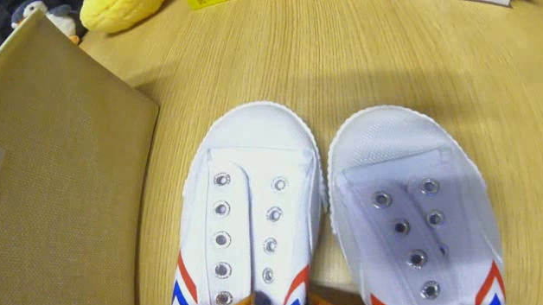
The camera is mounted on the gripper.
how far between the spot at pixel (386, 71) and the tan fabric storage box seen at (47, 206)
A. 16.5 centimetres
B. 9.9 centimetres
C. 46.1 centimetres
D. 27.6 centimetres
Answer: D.
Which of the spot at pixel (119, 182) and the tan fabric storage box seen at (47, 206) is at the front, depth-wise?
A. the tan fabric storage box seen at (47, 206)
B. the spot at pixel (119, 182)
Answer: A.
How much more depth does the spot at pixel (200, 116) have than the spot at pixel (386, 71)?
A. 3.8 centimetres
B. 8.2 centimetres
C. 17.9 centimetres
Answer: A.
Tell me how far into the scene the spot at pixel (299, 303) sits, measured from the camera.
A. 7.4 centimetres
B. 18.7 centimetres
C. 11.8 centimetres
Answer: C.
